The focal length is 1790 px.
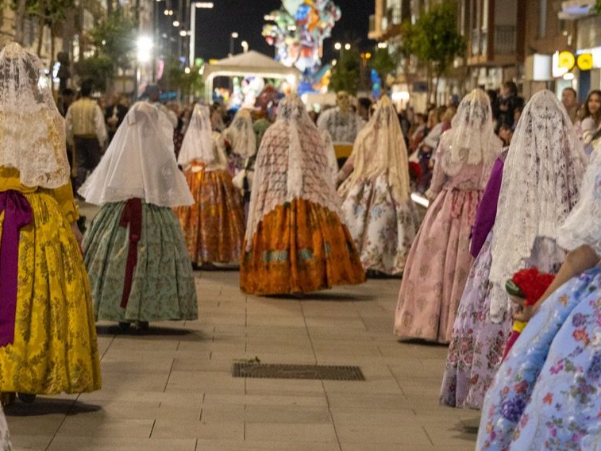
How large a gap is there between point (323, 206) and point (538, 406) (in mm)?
11845

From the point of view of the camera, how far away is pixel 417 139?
3393 centimetres

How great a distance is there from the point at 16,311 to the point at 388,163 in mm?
10021

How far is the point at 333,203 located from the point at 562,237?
11.6 meters

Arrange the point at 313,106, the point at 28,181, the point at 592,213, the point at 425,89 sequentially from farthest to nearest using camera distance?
the point at 313,106 → the point at 425,89 → the point at 28,181 → the point at 592,213

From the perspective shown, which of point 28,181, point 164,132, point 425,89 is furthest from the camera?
point 425,89

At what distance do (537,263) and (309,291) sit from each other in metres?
7.99

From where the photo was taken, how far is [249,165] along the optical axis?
78.4ft

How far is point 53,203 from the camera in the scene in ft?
33.8

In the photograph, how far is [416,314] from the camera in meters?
13.8

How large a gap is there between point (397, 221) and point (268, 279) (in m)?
2.77

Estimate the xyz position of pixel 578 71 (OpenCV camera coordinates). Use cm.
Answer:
(730, -404, 4699)

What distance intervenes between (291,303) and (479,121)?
4378 millimetres

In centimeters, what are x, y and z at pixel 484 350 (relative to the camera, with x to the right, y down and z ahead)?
(103, 70, 998)

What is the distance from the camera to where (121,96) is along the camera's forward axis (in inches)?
1767

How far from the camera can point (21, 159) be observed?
33.1 ft

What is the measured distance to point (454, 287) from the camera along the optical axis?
13.4 m

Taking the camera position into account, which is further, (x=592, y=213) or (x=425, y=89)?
(x=425, y=89)

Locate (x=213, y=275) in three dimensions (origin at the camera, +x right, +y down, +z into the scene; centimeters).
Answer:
(-96, 55, 1968)

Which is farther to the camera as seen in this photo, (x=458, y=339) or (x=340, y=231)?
(x=340, y=231)

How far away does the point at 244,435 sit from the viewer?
9711mm

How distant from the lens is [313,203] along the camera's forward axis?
57.5 ft
